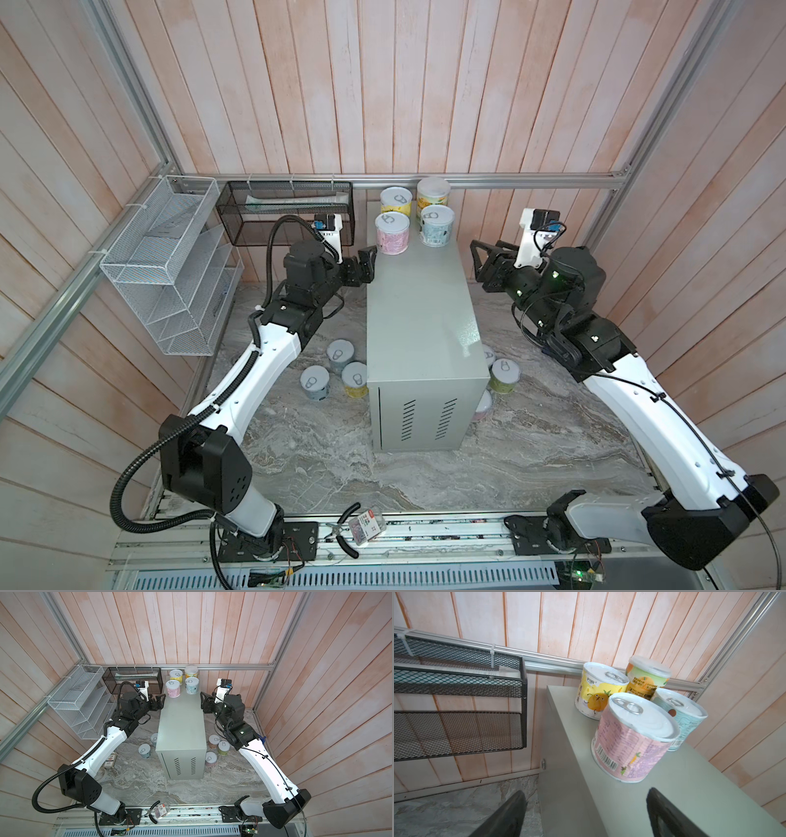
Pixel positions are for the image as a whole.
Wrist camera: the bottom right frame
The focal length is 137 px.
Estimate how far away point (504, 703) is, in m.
0.359
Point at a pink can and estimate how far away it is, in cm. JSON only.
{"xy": [631, 738], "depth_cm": 12.0}
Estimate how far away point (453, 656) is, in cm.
23.3
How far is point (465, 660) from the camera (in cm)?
24.2
